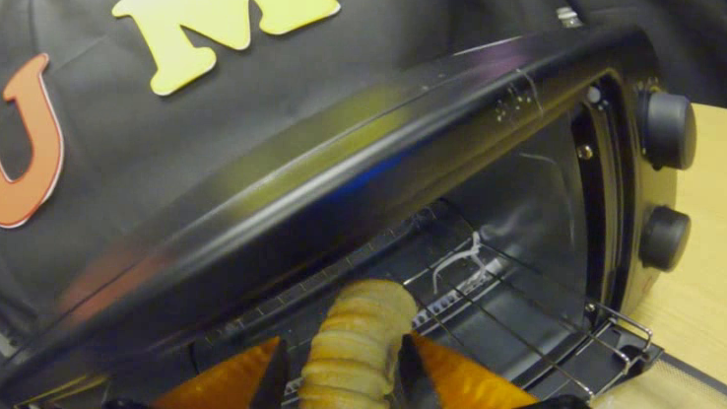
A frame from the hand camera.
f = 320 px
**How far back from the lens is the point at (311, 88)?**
0.457 metres

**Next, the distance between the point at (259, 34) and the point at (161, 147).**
0.253 metres

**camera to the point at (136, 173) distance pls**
0.394 metres

